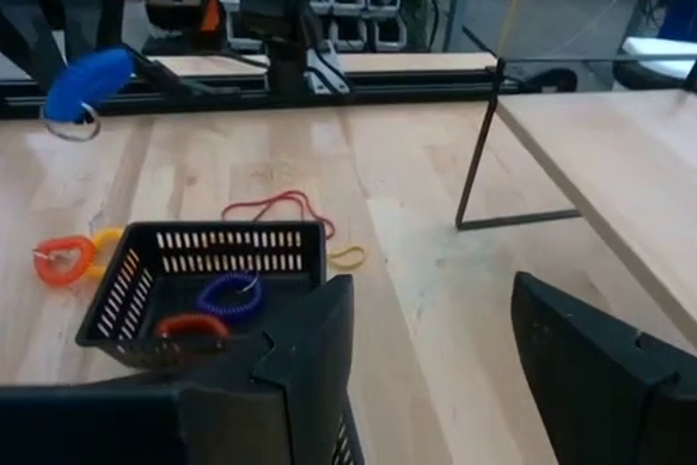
Operator: Give me the side offset to the purple coil seen at [239, 281], measured from the fingertips.
(a) 13.4cm to the left (b) 13.4cm to the right
Robot: (a)
Operator: how far away is the purple coil seen at [239, 281] from the camera in this shot
(a) 20.3cm (b) 71.2cm (c) 133.4cm (d) 38.0cm
Robot: (d)
